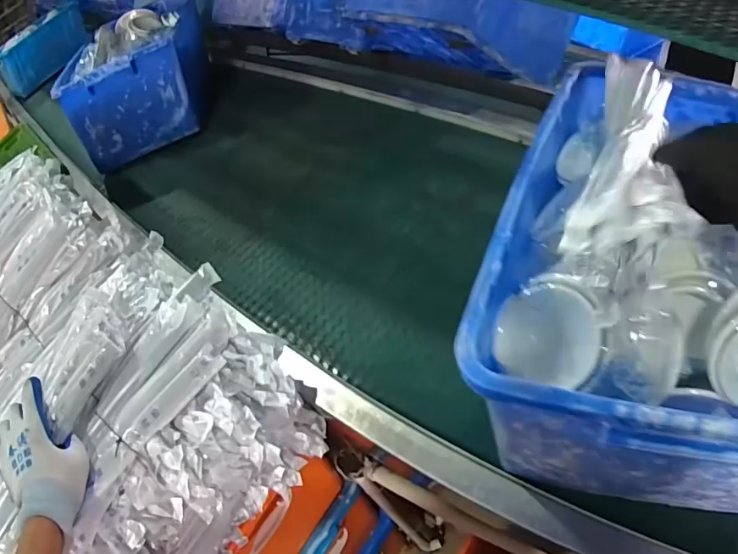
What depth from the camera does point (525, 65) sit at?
3.500 feet

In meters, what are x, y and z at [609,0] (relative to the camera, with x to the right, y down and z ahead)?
(0.235, -0.294, 0.448)

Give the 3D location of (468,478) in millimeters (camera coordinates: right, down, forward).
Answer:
(104, 235, 570)

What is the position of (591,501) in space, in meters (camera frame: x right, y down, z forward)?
(0.244, 0.273, 0.535)

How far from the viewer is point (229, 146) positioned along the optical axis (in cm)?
127.9

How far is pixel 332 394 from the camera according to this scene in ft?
2.40

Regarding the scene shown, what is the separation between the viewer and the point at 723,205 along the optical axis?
0.32 metres

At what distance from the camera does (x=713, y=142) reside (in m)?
0.34

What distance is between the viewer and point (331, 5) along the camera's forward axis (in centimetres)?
124.7

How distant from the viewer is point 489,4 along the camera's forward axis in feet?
2.85

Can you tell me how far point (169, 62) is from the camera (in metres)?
1.15

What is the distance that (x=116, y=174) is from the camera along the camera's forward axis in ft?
4.38
